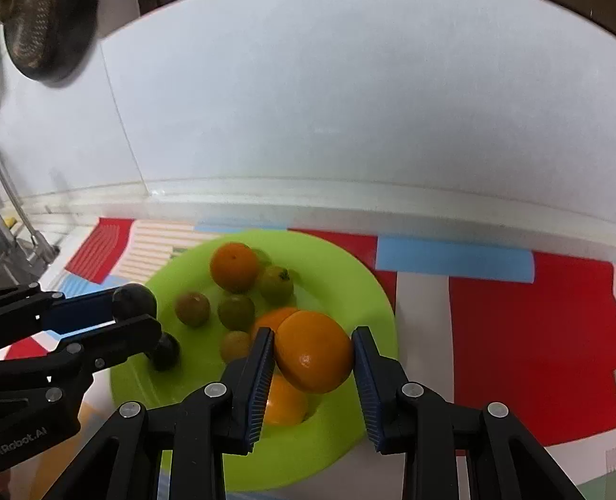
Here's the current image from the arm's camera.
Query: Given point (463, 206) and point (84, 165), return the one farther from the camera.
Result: Point (84, 165).
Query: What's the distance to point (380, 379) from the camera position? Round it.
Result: Roughly 3 inches.
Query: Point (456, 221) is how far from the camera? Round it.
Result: Roughly 9 inches.
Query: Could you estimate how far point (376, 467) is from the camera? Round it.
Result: Roughly 5 inches.
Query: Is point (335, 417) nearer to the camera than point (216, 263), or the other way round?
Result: Point (335, 417).
